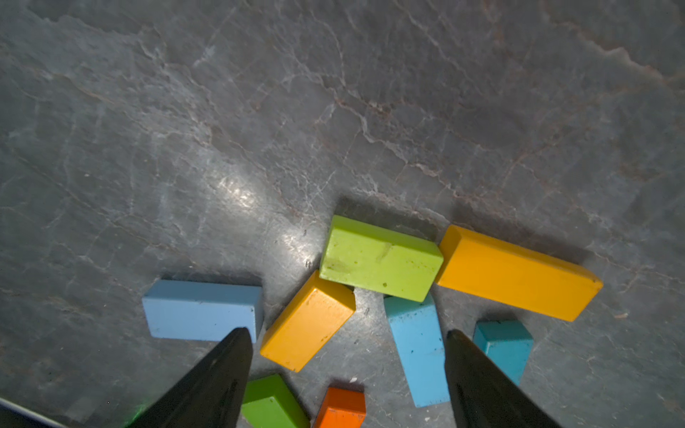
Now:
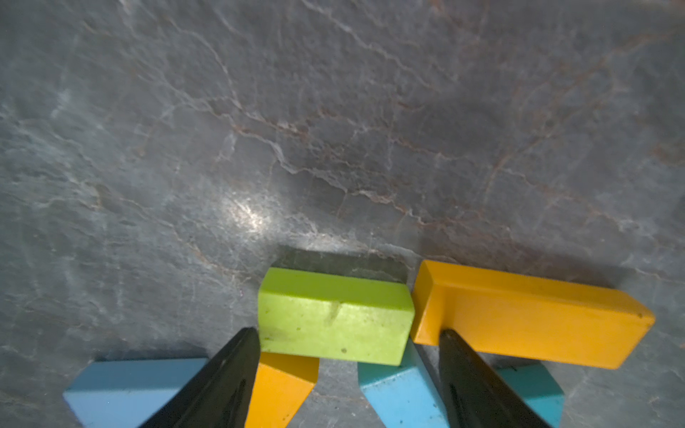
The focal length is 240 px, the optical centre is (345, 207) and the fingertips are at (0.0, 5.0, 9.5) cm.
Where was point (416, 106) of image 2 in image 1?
[470, 107]
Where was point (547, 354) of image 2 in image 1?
[527, 305]
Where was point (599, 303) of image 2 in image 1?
[569, 269]
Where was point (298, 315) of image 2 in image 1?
[358, 251]
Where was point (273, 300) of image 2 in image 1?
[342, 236]
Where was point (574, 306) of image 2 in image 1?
[552, 269]
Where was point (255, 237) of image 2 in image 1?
[329, 188]
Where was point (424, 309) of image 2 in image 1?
[450, 258]
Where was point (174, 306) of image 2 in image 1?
[246, 237]
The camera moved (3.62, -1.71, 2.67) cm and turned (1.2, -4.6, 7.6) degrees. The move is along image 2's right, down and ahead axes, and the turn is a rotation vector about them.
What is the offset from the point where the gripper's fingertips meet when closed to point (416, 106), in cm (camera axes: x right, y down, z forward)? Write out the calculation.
Match in image 1: (470, 107)
Lens distortion: small
With the camera's turn undone = (470, 107) rotated by (-1.2, 4.6, -7.6) degrees = (479, 91)
Parallax in x = 479 - 416 = 63 px
Pixels from centre = 479 - 345 = 134 px
Depth = (focal length * move right - pixels from centre * move ahead) / parallax = (240 * 3.62 - 134 * 2.67) / 63 = (868.8 - 357.78) / 63 = 511.02 / 63 = 8.1 cm
Right of the camera ≈ 2.4 cm
Down from the camera ≈ -3.2 cm
Offset = (right, down, depth) - fingertips = (2.4, -3.2, 8.1) - (0.0, 5.0, 9.5) = (2.4, -8.2, -1.4) cm
If I closed now, would that point be between the fingertips? no
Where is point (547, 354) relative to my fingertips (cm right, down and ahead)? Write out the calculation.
Match in image 1: (527, 305)
Lens distortion: small
With the camera's turn undone = (527, 305) rotated by (-1.2, 4.6, -7.6) degrees = (574, 290)
Parallax in y = 290 - 354 = -64 px
Pixels from centre = 290 - 207 = 83 px
Depth = (focal length * move down - pixels from centre * move ahead) / parallax = (240 * (-1.71) - 83 * 2.67) / (-64) = (-410.4 - 221.61) / (-64) = -632.01 / (-64) = 9.9 cm
Right of the camera ≈ 8.3 cm
Down from the camera ≈ 5.7 cm
Offset = (right, down, depth) - fingertips = (8.3, 5.7, 9.9) - (0.0, 5.0, 9.5) = (8.3, 0.7, 0.4) cm
If I closed now, would that point be between the fingertips? no
